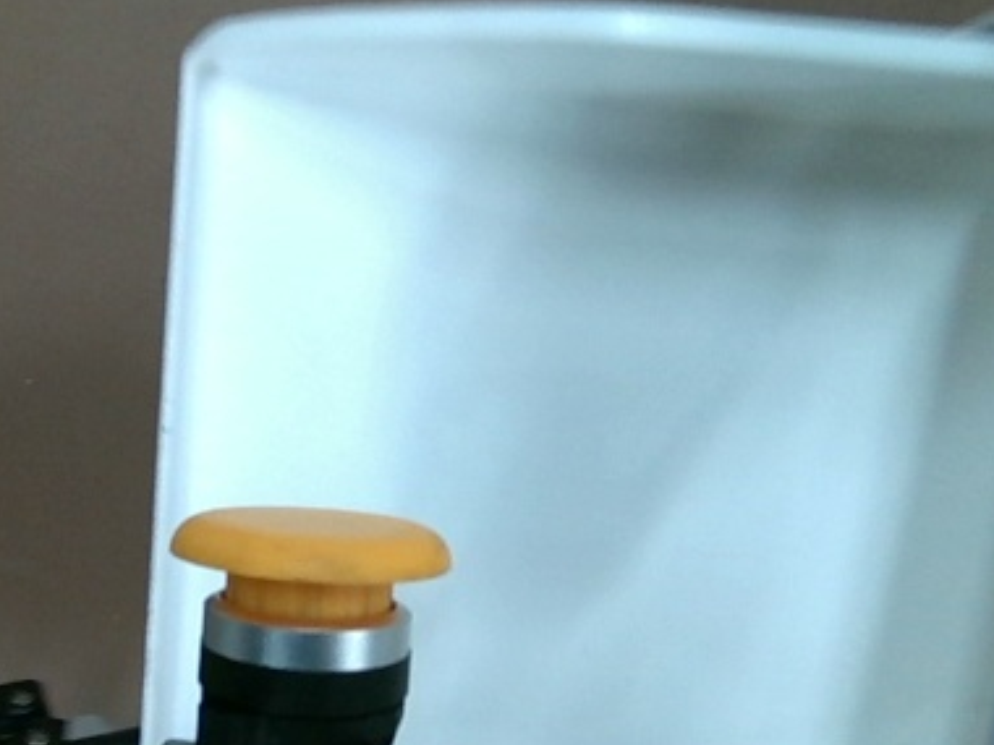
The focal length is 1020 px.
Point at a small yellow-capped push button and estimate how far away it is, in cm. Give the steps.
Location: (304, 565)
Opposite edges: (205, 567), (448, 567)
Apparent span = 448 - 205 = 243 px
Physical span ~ 3.2 cm
Distance = focal length * physical span / apparent span = 1020 * 3.2 / 243 = 13.4 cm
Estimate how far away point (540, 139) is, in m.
0.20
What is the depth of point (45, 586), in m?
0.48
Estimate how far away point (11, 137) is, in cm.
43.6
